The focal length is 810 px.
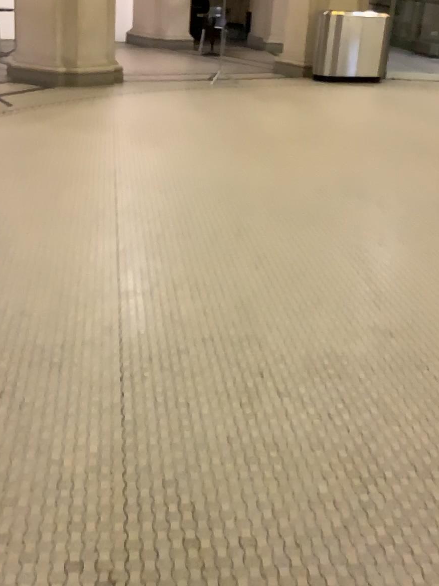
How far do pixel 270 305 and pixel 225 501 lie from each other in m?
1.57

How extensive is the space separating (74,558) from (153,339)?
55.2 inches

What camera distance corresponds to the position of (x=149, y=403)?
9.57 feet

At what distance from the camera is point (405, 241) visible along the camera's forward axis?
487cm

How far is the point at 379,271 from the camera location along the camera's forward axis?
4.36 meters

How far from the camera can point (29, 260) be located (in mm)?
4174

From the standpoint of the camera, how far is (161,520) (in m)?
2.29

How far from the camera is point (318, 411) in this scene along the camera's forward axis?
2.95 metres

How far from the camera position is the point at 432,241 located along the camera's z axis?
491 cm

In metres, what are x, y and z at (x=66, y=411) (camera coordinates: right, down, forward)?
(-0.54, 0.42, 2.82)

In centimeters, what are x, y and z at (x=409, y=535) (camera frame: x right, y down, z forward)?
(54, 69, 231)

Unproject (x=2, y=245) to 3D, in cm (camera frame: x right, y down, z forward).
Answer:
(-118, -26, 435)

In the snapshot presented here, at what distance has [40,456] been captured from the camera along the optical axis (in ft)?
8.35

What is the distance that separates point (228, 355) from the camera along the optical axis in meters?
3.34
